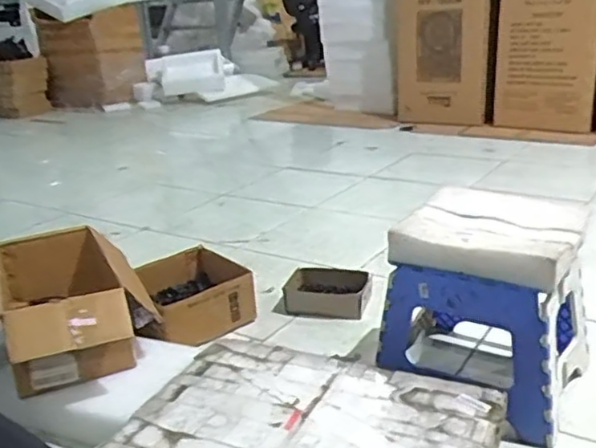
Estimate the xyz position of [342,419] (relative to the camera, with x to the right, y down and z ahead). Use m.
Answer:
(0.064, 0.282, 0.927)

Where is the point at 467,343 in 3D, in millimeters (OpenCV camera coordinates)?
(346, 244, 1315)

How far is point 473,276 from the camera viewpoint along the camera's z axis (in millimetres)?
1013

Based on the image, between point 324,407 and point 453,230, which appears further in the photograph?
point 453,230

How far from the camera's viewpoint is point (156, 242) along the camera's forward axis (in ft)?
6.59

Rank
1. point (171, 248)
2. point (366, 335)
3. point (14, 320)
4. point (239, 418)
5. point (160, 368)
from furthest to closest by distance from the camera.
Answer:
point (171, 248)
point (366, 335)
point (160, 368)
point (14, 320)
point (239, 418)

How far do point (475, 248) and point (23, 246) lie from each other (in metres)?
0.92

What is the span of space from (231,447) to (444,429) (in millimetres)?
297

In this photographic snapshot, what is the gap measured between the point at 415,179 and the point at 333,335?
119.0cm

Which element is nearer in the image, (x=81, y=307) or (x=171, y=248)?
(x=81, y=307)

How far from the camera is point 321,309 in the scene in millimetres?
1471

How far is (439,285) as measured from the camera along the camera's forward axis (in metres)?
1.04

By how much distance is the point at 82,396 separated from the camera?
42.51 inches

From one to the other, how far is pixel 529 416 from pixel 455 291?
22.1 cm

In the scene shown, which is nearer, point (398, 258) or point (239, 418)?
point (239, 418)

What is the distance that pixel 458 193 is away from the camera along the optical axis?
1.26m

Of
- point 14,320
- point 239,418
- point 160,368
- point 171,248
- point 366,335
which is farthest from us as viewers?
point 171,248

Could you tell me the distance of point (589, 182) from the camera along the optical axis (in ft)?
7.68

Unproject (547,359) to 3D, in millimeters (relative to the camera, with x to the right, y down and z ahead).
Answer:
(395, 214, 1019)

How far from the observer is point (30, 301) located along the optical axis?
1.39 metres

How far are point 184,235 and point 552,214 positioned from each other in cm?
122.8

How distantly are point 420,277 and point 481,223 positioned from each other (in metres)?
0.15

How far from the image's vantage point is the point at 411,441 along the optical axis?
34.47 inches
